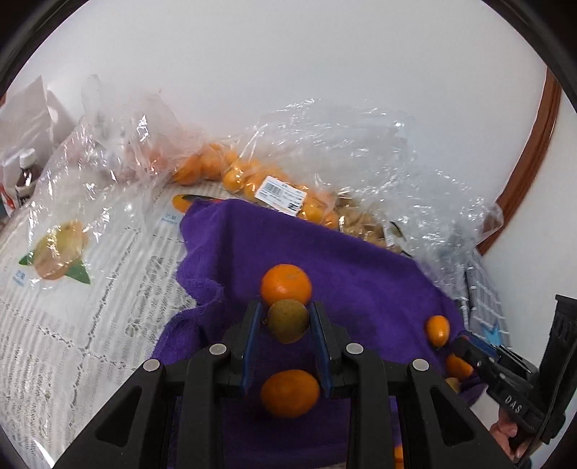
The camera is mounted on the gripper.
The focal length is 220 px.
1. More than 8 inches between the camera and pixel x=299, y=367?
no
2. Which of the two, the small brown-green fruit @ x=287, y=320 or pixel x=136, y=407, is further from the camera?
small brown-green fruit @ x=287, y=320
3. farther from camera: the purple towel @ x=346, y=267 than pixel x=434, y=147?
no
4. Give me the difference in range between pixel x=257, y=178 and pixel x=328, y=423, the first being farther. (in inches) A rough figure will do.
6
